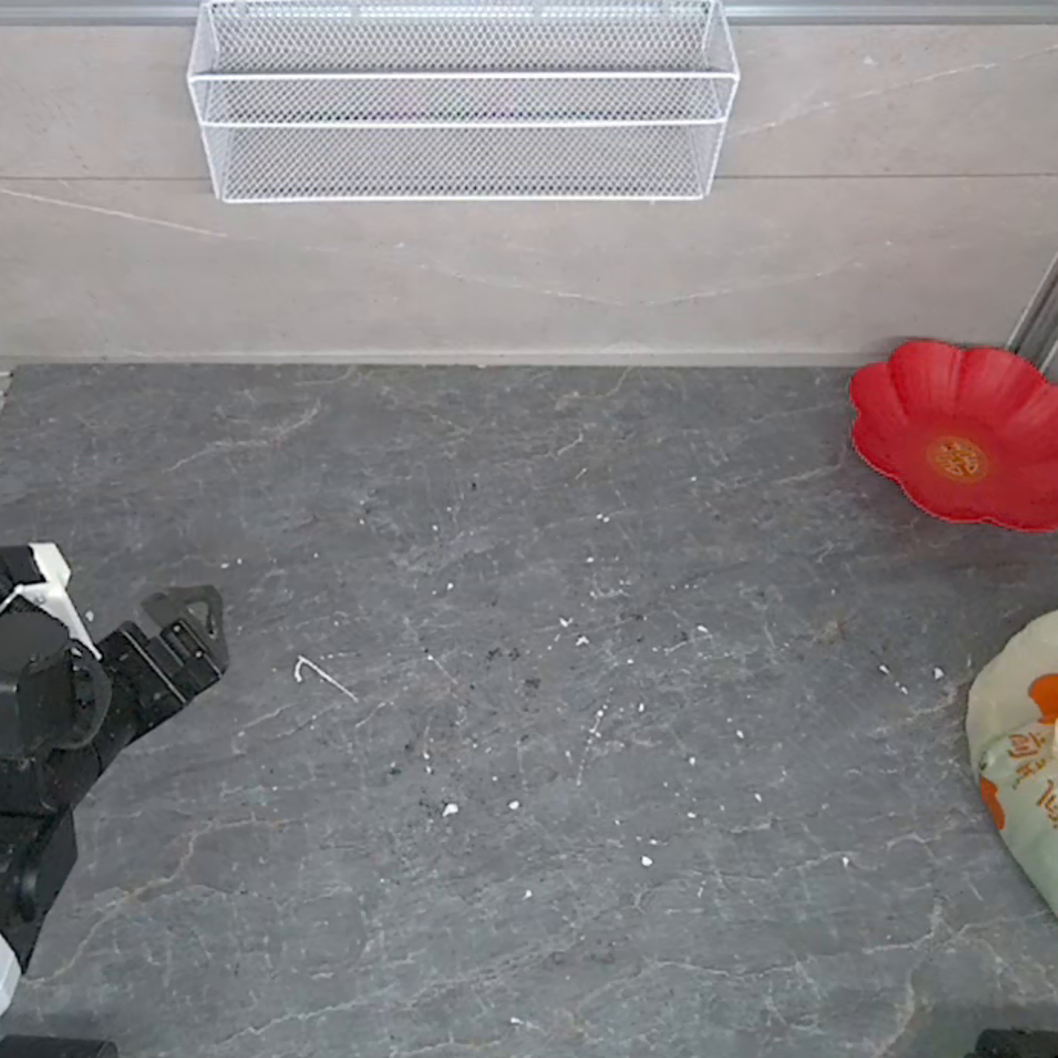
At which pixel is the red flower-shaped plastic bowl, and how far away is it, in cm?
(969, 434), 116.8 cm
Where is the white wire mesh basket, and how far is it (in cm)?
(530, 112), 95.7 cm
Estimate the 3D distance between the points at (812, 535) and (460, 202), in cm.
47.6
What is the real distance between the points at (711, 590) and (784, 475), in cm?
16.9
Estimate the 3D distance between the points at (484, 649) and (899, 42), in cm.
65.1
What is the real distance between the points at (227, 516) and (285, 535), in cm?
6.3
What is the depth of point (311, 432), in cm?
117.7
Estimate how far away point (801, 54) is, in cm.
99.6
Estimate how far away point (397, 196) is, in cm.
109.6
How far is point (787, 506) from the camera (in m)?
1.11
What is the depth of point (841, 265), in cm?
116.9
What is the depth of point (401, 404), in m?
1.20
